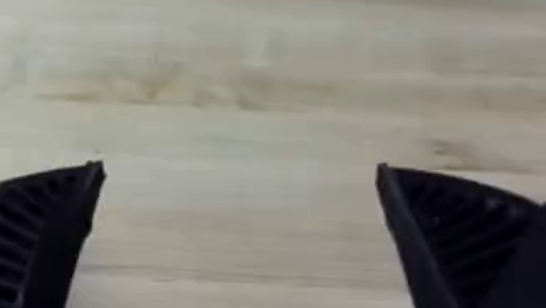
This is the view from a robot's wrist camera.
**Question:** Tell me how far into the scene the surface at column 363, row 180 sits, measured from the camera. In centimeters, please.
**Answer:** 43.3cm

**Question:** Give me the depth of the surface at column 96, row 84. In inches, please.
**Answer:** 18.5in

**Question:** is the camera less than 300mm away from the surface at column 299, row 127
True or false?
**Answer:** false

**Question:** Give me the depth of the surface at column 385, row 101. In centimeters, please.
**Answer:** 47.4cm

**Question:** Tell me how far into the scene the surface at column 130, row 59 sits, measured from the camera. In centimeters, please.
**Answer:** 48.7cm

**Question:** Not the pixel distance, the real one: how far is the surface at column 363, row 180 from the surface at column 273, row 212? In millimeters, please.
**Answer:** 69mm

